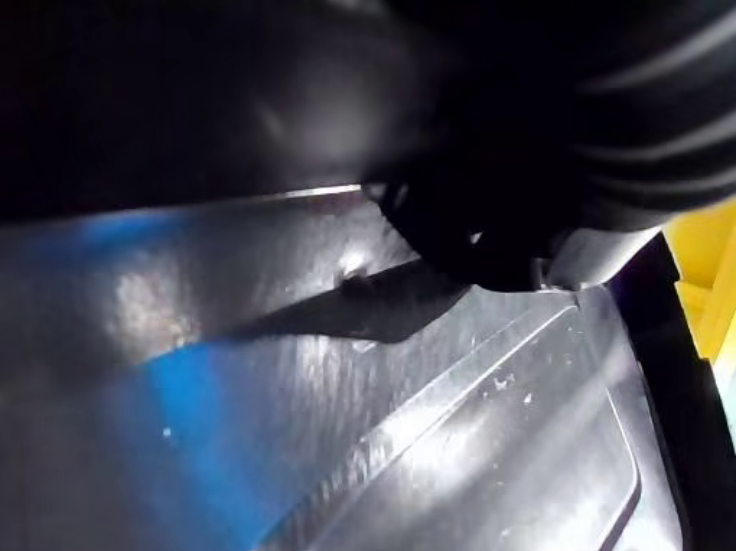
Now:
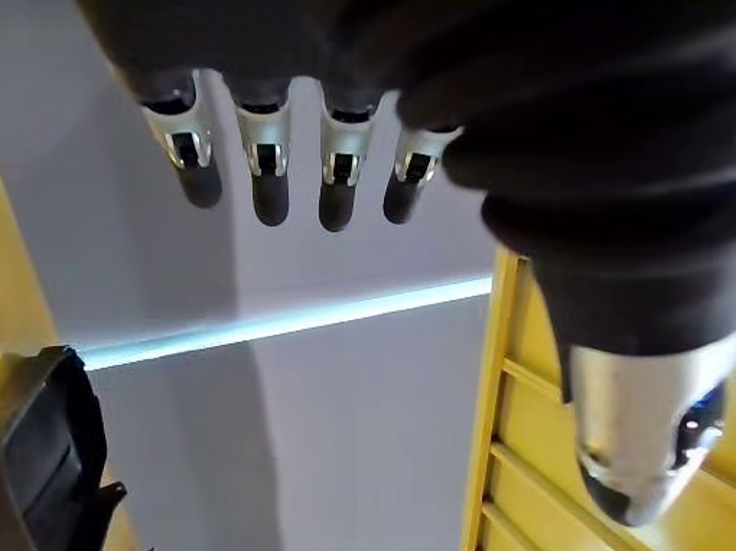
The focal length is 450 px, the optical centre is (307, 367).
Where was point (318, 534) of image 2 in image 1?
hidden
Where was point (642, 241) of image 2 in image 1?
on the gripper
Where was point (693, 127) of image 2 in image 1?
on the gripper
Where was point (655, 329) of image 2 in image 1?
on the gripper
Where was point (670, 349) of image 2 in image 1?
on the gripper
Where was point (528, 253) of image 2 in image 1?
on the gripper
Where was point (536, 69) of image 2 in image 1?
on the gripper
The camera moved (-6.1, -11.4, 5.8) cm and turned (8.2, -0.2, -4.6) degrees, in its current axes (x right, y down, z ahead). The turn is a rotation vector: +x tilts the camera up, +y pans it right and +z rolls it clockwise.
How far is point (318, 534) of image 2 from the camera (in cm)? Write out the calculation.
Match in image 1: hidden, so can't triangulate
Depth ≈ 122.9 cm
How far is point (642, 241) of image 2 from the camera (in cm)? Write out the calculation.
Match in image 1: it moves with the camera, so can't triangulate
Depth ≈ 6.5 cm
